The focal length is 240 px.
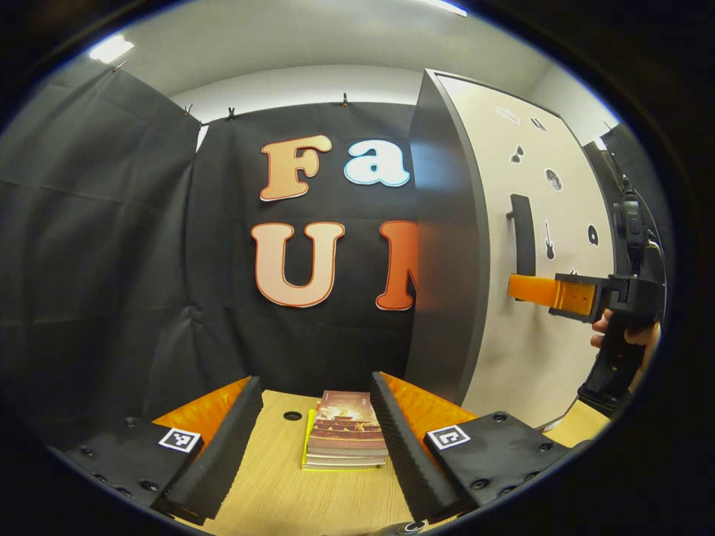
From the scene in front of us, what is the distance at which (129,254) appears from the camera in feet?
1.58

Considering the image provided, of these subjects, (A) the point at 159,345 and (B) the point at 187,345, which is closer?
(A) the point at 159,345

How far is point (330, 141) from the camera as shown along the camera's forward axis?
2.563ft

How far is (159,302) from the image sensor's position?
1.924ft

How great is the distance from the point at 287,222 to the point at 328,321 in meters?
0.39

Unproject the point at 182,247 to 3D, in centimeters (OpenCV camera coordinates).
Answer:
(-64.6, -9.2, 71.4)

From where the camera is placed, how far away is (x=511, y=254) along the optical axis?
0.881ft

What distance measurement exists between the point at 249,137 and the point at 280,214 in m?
0.45

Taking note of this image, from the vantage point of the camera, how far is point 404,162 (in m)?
0.78

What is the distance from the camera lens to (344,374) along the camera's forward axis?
0.71 metres

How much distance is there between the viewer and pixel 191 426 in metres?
0.06

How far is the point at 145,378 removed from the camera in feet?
1.49

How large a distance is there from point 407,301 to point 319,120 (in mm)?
845

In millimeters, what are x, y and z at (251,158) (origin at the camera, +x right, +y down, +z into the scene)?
(-390, -489, 768)

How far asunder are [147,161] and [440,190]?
0.94m

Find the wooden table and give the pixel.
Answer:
(277, 499)
